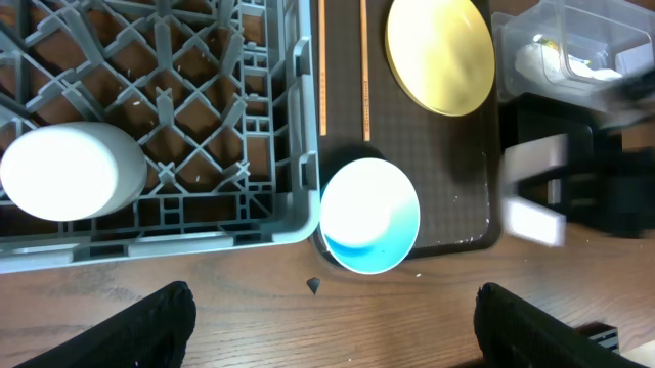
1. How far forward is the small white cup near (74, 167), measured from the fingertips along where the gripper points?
Still 110mm.
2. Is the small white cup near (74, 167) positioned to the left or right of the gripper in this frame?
Looks like left.
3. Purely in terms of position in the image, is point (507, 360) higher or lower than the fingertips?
In the image, point (507, 360) appears lower than the fingertips.
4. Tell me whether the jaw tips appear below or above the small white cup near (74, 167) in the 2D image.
The jaw tips appear below the small white cup near (74, 167) in the 2D image.
